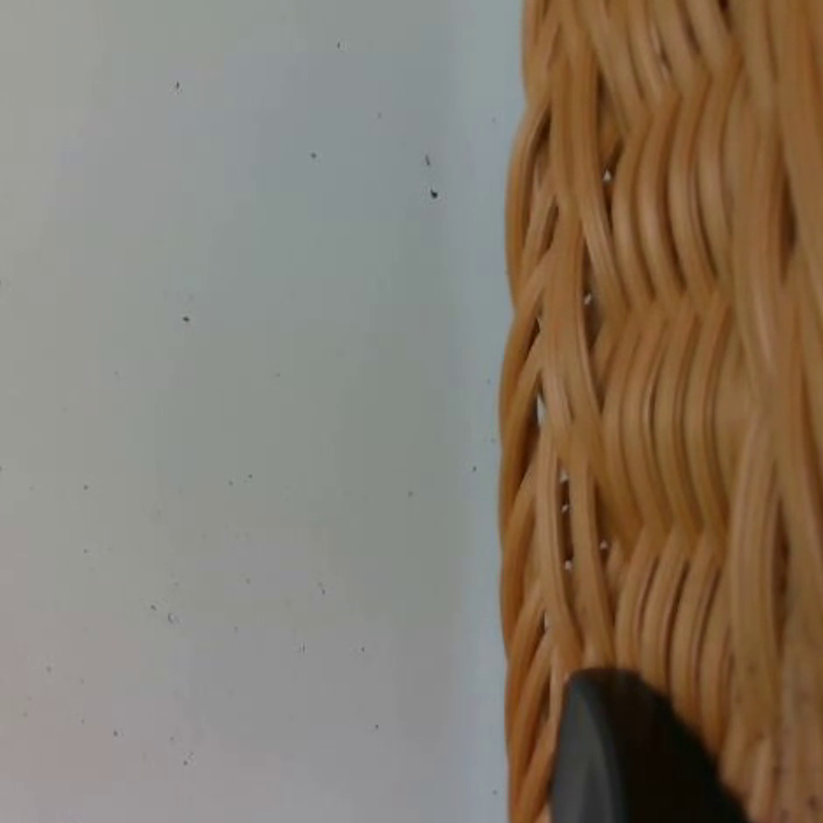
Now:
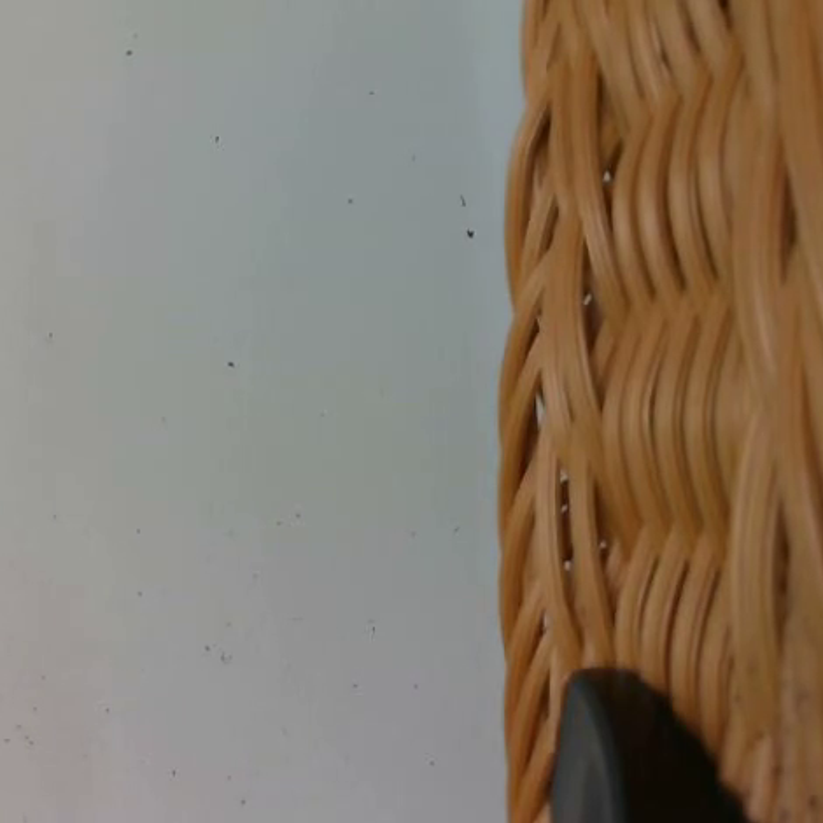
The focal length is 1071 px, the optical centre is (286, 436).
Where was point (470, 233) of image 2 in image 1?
[433, 194]
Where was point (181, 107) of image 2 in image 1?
[140, 51]
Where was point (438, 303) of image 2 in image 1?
[399, 265]
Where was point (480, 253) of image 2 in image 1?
[446, 215]
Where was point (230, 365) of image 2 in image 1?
[184, 319]
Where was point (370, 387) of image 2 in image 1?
[327, 349]
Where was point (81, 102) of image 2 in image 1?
[35, 40]
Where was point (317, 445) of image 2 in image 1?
[272, 406]
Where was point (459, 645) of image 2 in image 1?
[409, 611]
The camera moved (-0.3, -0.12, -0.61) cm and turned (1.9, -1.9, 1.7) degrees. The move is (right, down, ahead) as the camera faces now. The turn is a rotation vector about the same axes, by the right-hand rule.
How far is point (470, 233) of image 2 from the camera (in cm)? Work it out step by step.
In image 1: (433, 194)
Lens distortion: small
With the camera's turn undone = (433, 194) rotated by (-1.9, 1.9, -1.7) degrees = (461, 225)
Shift in x = 461 - 470 = -9 px, too small to triangulate
Depth by eye ~ 35.0 cm
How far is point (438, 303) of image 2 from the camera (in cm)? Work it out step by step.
In image 1: (399, 265)
Lens distortion: small
With the camera's turn undone = (399, 265) rotated by (-1.9, 1.9, -1.7) degrees = (430, 297)
Shift in x = 430 - 438 = -8 px, too small to triangulate
Depth by eye ~ 34.1 cm
